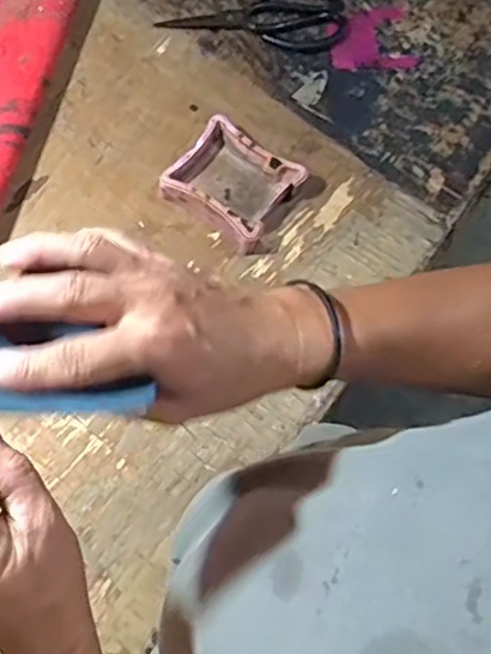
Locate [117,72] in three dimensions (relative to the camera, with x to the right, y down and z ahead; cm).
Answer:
(-14.7, -29.2, 74.1)

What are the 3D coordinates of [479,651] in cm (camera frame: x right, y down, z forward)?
(7.3, 10.4, 24.2)

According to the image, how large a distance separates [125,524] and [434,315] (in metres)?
0.349

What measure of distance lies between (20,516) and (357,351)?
0.187 meters

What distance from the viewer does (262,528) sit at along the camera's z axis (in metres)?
0.375

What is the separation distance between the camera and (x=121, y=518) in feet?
1.963

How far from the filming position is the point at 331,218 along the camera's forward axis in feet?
2.395

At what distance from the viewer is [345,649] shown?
28.2cm

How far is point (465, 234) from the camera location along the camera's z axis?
5.334 feet

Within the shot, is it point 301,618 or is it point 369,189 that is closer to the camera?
point 301,618

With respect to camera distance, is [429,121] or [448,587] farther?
[429,121]

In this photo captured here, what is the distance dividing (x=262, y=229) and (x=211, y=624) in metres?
0.418

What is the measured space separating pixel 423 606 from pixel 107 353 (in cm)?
15.9

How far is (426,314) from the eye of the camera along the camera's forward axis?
1.252 feet

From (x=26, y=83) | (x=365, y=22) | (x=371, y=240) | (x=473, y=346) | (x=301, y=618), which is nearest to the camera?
(x=301, y=618)

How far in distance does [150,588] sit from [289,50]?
59.8 cm

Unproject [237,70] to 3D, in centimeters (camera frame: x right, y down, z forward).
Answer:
(-1.2, -30.0, 77.6)

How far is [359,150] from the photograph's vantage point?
76.8 centimetres

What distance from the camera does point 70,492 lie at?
0.594 meters

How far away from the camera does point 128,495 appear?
0.604 metres

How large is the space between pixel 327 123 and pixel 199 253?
0.215 m

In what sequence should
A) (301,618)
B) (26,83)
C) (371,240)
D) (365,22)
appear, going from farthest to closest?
1. (365,22)
2. (371,240)
3. (26,83)
4. (301,618)
